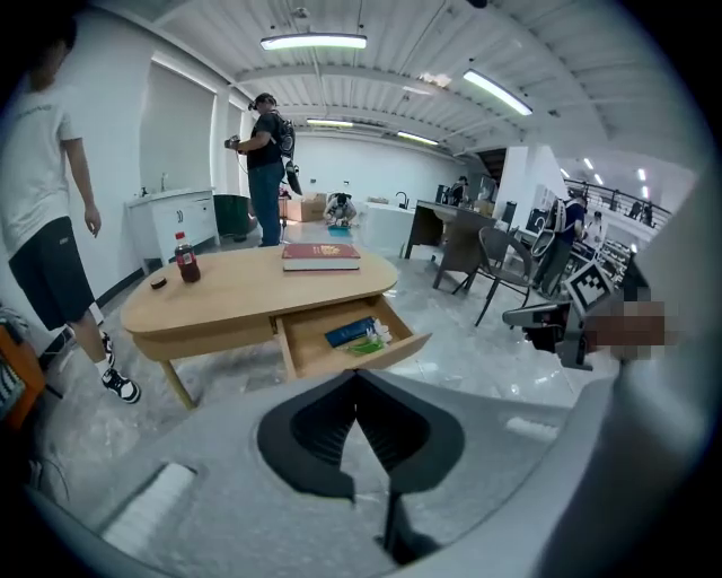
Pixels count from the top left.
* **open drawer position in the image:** (389, 352)
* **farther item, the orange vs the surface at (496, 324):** not visible
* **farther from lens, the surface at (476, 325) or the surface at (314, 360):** the surface at (476, 325)
